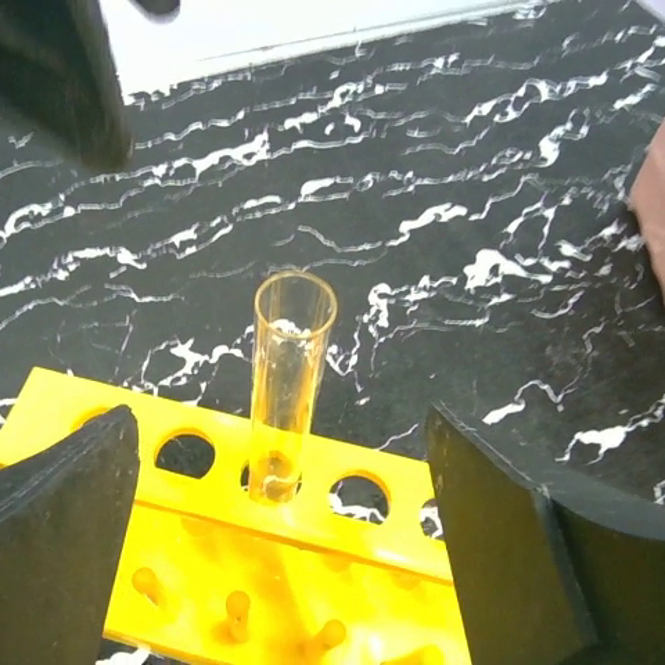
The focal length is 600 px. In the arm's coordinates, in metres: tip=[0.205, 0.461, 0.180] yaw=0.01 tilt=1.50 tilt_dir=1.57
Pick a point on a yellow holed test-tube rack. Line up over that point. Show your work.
Yellow holed test-tube rack: at (255, 582)
Spot straight below the gripper: (272, 510)
Offset right in the image ≈ -0.004 m
Offset up in the image ≈ -0.006 m
Image right, in the arm's axes = (cos(yaw), sin(yaw)) = (cos(0.01), sin(0.01)) = (1.000, 0.010)
Image up, in the arm's axes = (-sin(yaw), cos(yaw)) = (-0.010, 1.000)
Move = offset right × image right + offset up × image up = -0.004 × (1.000, 0.010) + (-0.006) × (-0.010, 1.000) = (-0.004, -0.006) m
New position = tip + move = (0.205, 0.461) + (-0.004, -0.006) = (0.201, 0.455) m
Distance to move = √((-0.004)² + (-0.006)²) = 0.007 m
Lined up before moving (within 0.02 m)? 0.007 < 0.02, so yes
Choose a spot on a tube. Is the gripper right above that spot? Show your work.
Tube: at (288, 402)
Spot straight below the gripper: (272, 510)
Offset right in the image ≈ 0.002 m
Offset up in the image ≈ 0.009 m
Image right, in the arm's axes = (cos(yaw), sin(yaw)) = (cos(0.01), sin(0.01)) = (1.000, 0.010)
Image up, in the arm's axes = (-sin(yaw), cos(yaw)) = (-0.010, 1.000)
Move = offset right × image right + offset up × image up = 0.002 × (1.000, 0.010) + 0.009 × (-0.010, 1.000) = (0.002, 0.009) m
New position = tip + move = (0.205, 0.461) + (0.002, 0.009) = (0.207, 0.470) m
Distance to move = √(0.002² + 0.009²) = 0.009 m
Lined up (within 0.02 m)? 0.009 < 0.02, so yes
